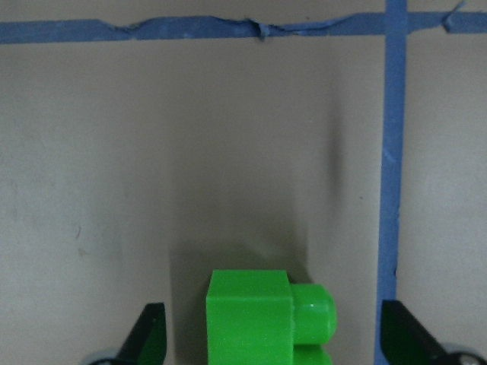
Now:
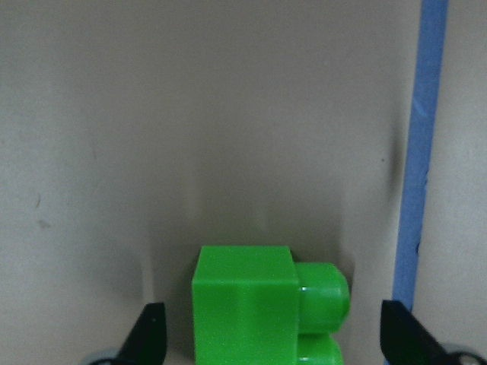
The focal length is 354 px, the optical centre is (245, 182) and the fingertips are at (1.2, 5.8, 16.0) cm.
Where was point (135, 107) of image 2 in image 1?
[160, 157]
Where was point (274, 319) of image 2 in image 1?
[272, 331]
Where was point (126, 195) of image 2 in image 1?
[151, 228]
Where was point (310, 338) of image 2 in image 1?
[304, 349]
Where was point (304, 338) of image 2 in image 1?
[299, 349]
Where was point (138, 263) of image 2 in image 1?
[160, 284]
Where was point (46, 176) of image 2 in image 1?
[86, 212]
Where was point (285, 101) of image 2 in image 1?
[279, 151]
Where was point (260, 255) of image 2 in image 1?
[261, 277]
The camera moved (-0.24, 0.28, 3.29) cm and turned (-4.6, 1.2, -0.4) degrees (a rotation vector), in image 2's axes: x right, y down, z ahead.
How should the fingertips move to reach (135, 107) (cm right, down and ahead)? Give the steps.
In image 1: (160, 157)
Lens distortion: small
Corrected for the turn = (160, 157) rotated by (4.6, -1.2, 0.4) degrees = (152, 127)
Parallax in y = 127 − 107 = 20 px
Pixels from centre = 127 − 182 = -55 px
Depth = (focal length × move down − pixels from centre × move ahead) / parallax = (354 × 0.28 − (-55) × 3.29) / 20 = (99.12 − (-180.95)) / 20 = 280.07 / 20 = 14.0 cm
Right of the camera = (x − centre x) × depth / focal length = (135 − 245) × 14.0 / 354 = -4.4 cm
Down from the camera = (y − centre y) × depth / focal length = (107 − 182) × 14.0 / 354 = -3.0 cm
Offset = (right, down, depth) − fingertips = (-4.4, -3.0, 14.0) − (1.2, 5.8, 16.0) = (-5.6, -8.8, -2.0) cm
Is that point where the fingertips would close? no
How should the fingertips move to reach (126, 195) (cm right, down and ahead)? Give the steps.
In image 1: (151, 228)
Lens distortion: small
Corrected for the turn = (151, 228) rotated by (4.6, -1.2, 0.4) degrees = (143, 199)
Parallax in x = 143 − 126 = 17 px
Pixels from centre = 143 − 245 = -102 px
Depth = (focal length × move right − pixels from centre × move ahead) / parallax = (354 × (-0.24) − (-102) × 3.29) / 17 = (-84.96 − (-335.58)) / 17 = 250.62 / 17 = 14.7 cm
Right of the camera = (x − centre x) × depth / focal length = (126 − 245) × 14.7 / 354 = -4.9 cm
Down from the camera = (y − centre y) × depth / focal length = (195 − 182) × 14.7 / 354 = 0.5 cm
Offset = (right, down, depth) − fingertips = (-4.9, 0.5, 14.7) − (1.2, 5.8, 16.0) = (-6.1, -5.3, -1.3) cm
Is that point where the fingertips would close? no
